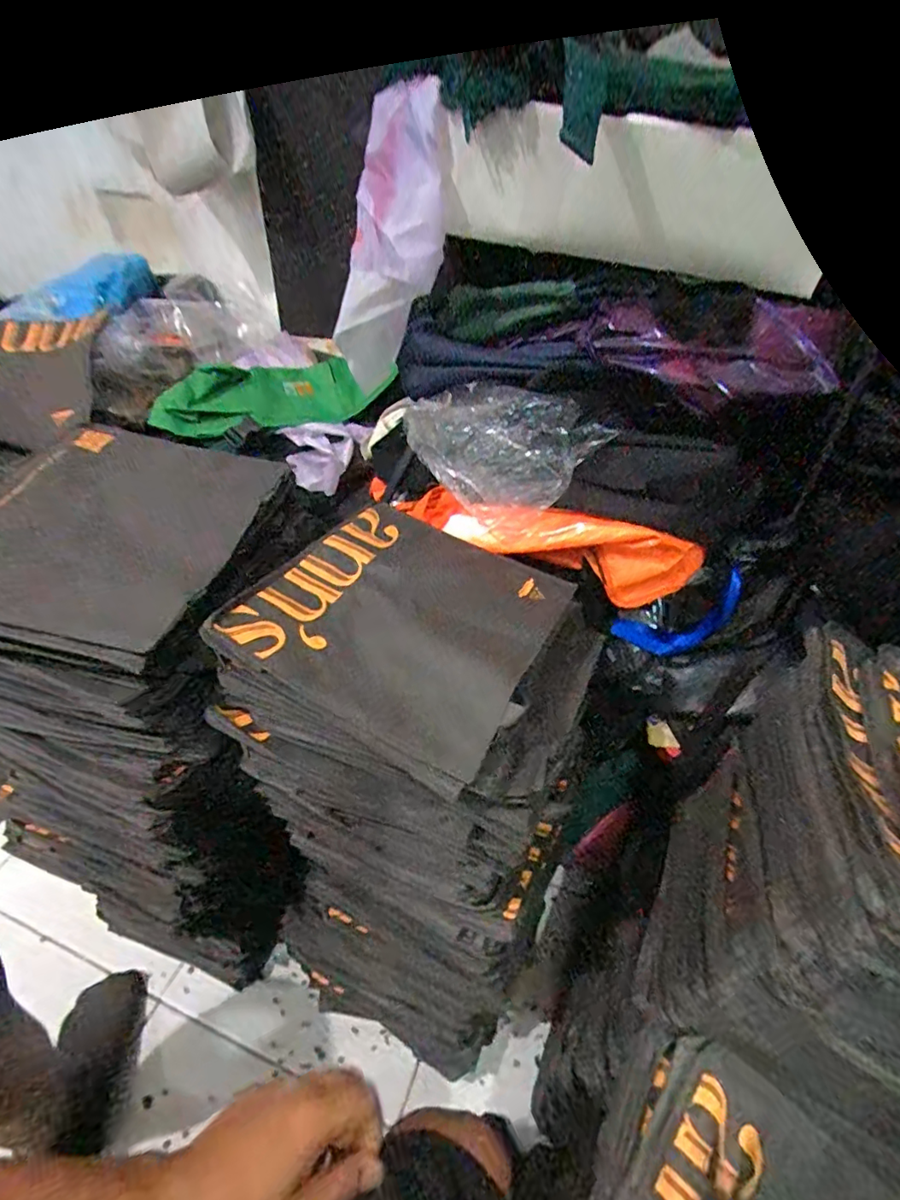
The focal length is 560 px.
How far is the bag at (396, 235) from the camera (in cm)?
66.5
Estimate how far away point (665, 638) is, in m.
0.72
